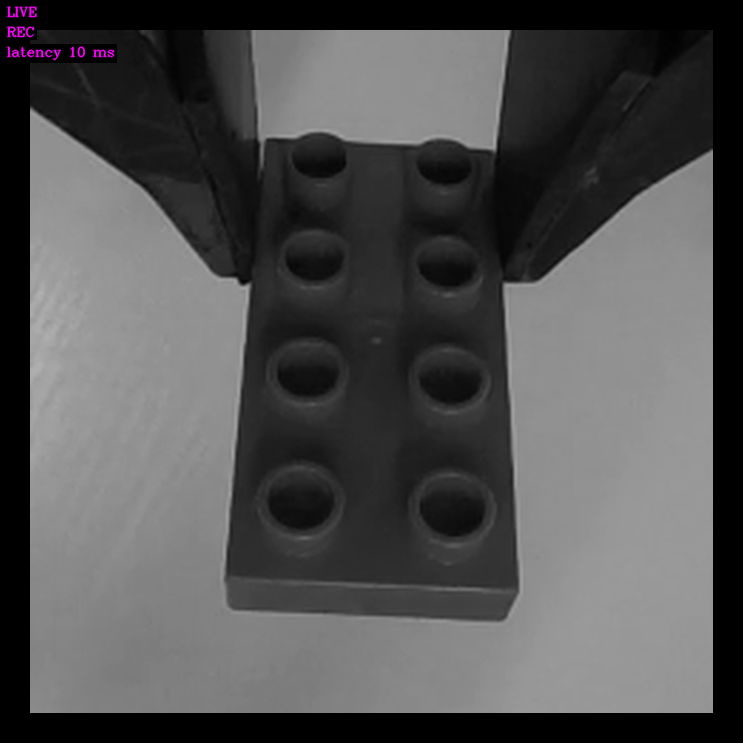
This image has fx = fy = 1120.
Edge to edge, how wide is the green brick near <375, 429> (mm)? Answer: 30 mm.
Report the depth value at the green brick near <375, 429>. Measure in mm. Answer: 126 mm.
